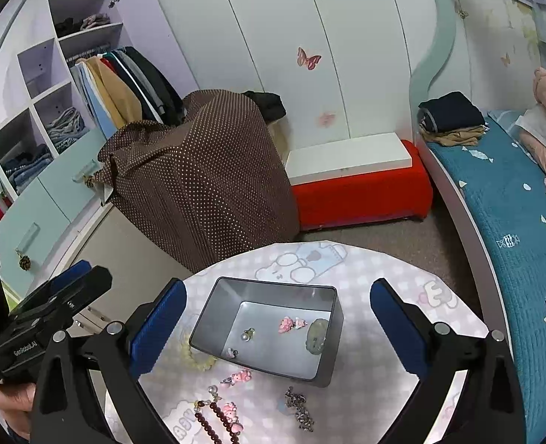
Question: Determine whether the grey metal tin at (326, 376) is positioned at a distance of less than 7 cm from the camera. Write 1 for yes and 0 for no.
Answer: 0

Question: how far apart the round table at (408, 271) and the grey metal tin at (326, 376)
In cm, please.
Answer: 16.1

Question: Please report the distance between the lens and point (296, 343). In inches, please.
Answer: 9.4

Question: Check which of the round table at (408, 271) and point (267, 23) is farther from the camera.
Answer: point (267, 23)

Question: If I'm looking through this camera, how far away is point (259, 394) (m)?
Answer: 0.206

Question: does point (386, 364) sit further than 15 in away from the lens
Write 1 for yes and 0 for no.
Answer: 0

